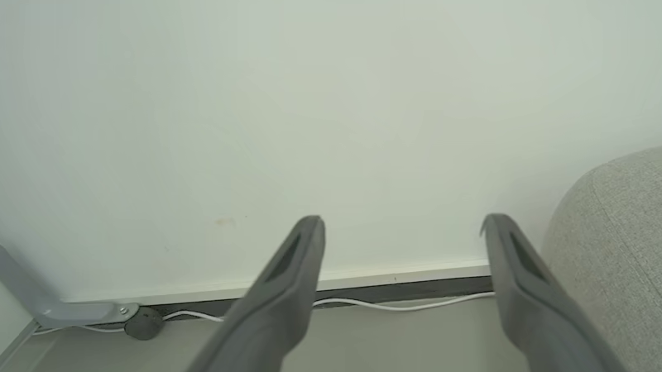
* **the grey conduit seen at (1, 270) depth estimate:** 71.7 centimeters
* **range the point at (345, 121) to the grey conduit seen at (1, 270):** 62.0 centimeters
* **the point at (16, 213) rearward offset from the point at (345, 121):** 17.3 centimeters
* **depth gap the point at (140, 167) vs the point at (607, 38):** 20.6 centimeters
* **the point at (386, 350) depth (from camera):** 58.2 centimeters
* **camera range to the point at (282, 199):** 60.4 centimeters
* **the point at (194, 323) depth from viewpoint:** 74.4 centimeters
